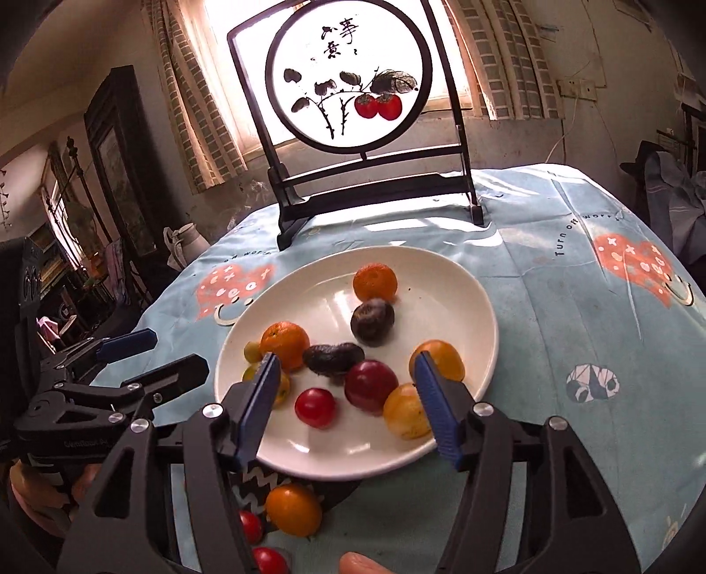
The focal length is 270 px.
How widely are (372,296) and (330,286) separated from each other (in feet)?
0.25

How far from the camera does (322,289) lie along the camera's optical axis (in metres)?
0.33

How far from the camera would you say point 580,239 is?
0.25 metres

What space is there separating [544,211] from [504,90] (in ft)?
1.79

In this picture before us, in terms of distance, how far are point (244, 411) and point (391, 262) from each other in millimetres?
255

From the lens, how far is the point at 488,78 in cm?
53.6

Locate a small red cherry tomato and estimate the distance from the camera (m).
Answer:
(314, 406), 0.179 m

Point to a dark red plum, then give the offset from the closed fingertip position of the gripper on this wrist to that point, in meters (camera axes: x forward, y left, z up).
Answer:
[371, 385], offset (0.043, -0.013, -0.028)

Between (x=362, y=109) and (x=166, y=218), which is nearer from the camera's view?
(x=362, y=109)

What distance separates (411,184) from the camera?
434 mm

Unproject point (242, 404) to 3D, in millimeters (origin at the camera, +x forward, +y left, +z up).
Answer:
(80, 36, -39)

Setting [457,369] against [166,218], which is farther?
[166,218]

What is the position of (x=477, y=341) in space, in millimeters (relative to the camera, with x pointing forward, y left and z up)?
(191, -99, -41)

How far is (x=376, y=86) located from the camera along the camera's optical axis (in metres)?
0.33

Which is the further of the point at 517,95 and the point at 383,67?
the point at 517,95

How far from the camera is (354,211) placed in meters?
0.52

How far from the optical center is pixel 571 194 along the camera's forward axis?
0.33m

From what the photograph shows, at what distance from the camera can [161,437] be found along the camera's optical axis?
0.06 m

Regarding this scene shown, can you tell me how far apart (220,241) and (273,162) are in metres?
0.26
